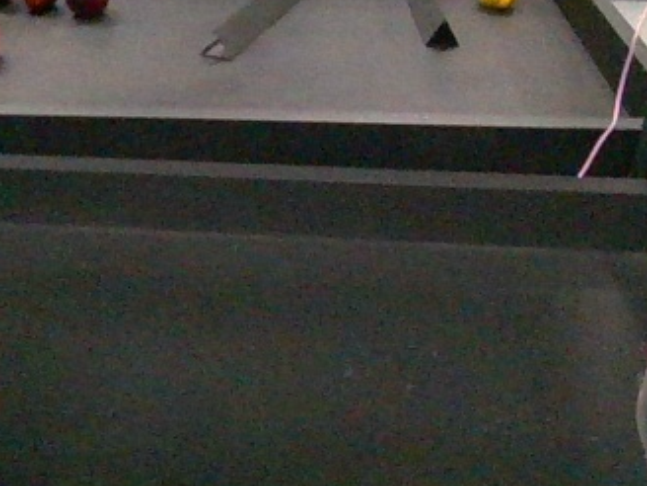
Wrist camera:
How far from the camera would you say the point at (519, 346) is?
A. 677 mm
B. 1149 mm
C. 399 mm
A. 677 mm

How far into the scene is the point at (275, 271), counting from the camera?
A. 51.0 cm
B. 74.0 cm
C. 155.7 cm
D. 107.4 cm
B. 74.0 cm

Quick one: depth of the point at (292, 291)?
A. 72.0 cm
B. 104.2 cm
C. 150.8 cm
A. 72.0 cm

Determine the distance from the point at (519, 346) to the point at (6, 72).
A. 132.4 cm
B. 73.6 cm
B. 73.6 cm

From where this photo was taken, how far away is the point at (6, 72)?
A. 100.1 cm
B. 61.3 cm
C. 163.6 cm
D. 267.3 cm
A. 100.1 cm

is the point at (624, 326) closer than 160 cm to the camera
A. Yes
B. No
A. Yes

